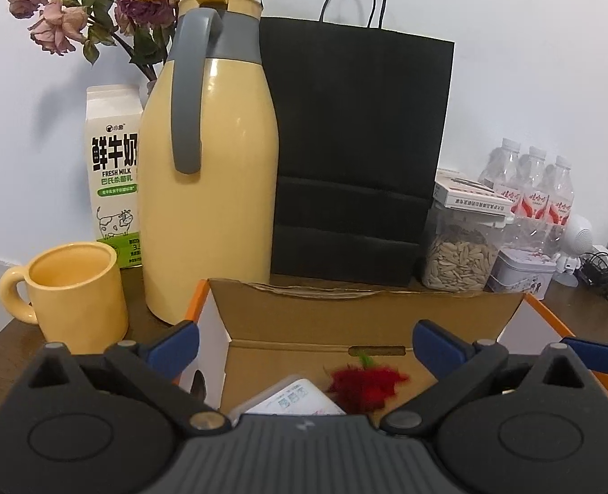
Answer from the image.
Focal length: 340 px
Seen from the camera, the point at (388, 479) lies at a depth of 44 millimeters.
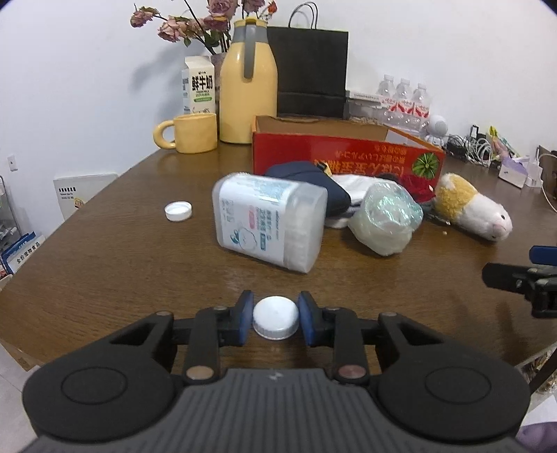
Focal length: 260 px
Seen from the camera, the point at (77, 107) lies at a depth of 725 millimeters.
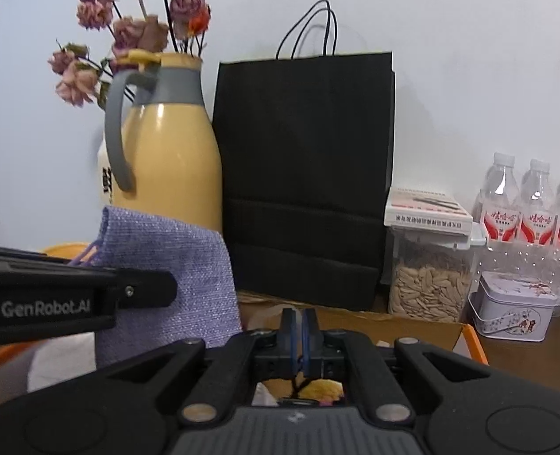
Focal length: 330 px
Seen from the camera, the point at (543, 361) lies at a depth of 268 millimeters.
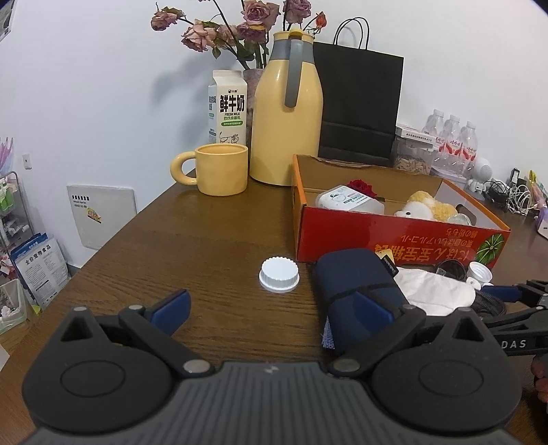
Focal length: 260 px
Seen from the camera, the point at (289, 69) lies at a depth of 360 millimeters.
